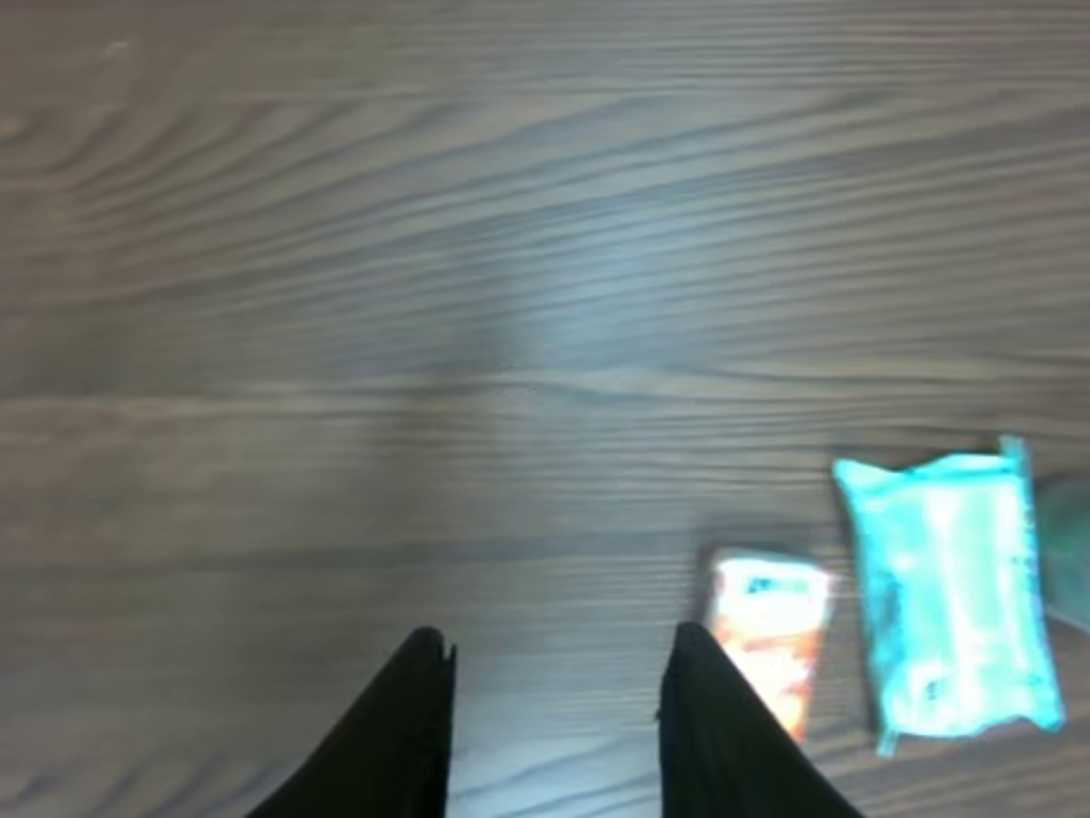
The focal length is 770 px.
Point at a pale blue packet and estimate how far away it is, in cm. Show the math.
Pixel: (961, 663)
Edges: (931, 462), (973, 733)
Size in pixels = √((973 − 931)² + (733 − 462)²) = 274 px
Real size ≈ 12.0 cm
Distance = focal length × real size ÷ size in pixels = 770 × 12.0 ÷ 274 = 33.7 cm
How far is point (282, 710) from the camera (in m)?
0.33
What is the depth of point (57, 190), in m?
0.33
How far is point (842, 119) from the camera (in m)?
0.34
